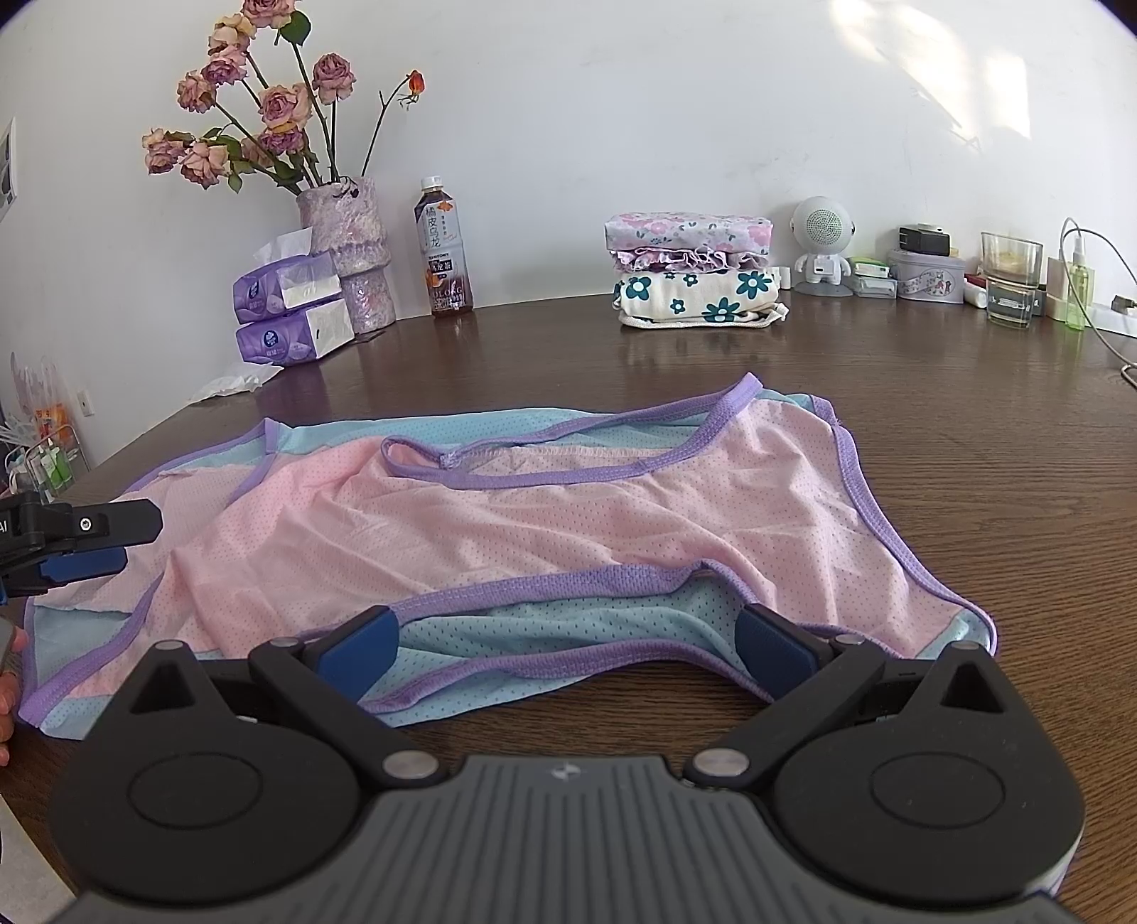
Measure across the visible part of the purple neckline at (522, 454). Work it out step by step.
Real size: about 17.3 cm
Opposite edges: (403, 476), (734, 417)
Size in pixels = sqrt((734 - 403)^2 + (476 - 417)^2) = 336 px
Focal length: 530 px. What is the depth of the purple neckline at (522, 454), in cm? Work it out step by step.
Depth = focal length * real size / size in pixels = 530 * 17.3 / 336 = 27.3 cm
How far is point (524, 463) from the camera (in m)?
0.277
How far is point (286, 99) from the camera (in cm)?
48.1
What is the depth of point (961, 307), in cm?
53.2
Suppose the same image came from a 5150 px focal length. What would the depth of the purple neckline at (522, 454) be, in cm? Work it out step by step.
Depth = focal length * real size / size in pixels = 5150 * 17.3 / 336 = 265.2 cm
